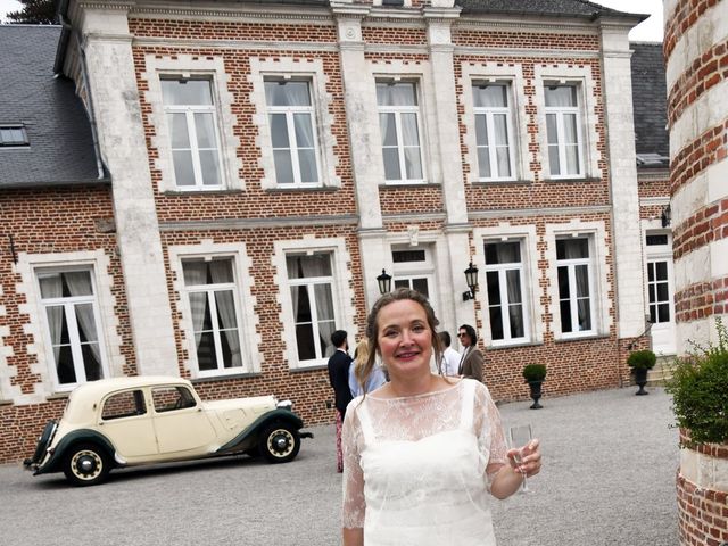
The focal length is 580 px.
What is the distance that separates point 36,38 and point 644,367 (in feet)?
50.4

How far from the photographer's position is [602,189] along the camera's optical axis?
13094 millimetres

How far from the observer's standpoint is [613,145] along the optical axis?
13.0 meters

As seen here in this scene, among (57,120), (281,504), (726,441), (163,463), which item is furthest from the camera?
(57,120)

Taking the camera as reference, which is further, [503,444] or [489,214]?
[489,214]

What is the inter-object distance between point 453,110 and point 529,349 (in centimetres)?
540

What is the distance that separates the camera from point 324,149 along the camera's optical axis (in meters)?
11.4

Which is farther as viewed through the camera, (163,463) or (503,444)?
(163,463)

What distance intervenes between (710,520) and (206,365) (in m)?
8.91

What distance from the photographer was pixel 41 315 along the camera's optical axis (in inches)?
396

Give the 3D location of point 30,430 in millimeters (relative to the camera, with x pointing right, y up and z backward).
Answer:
(-5705, -2692, -9891)

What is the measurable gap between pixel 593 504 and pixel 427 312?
4.45 m

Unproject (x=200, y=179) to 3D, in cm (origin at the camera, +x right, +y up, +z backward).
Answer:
(-309, 178, -1095)

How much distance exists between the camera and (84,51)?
1008 centimetres

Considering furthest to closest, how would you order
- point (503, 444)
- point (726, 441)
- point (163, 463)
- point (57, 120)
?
point (57, 120) → point (163, 463) → point (726, 441) → point (503, 444)

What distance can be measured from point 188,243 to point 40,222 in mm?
2457

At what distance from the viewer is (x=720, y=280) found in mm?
3547

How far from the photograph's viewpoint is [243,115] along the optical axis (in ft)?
35.8

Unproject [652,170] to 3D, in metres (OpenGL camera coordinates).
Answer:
(6.78, 2.42, -13.60)

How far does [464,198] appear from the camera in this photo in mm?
12125

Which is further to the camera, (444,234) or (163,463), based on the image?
(444,234)

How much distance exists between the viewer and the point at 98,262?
33.5 ft

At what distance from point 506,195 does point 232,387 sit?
273 inches
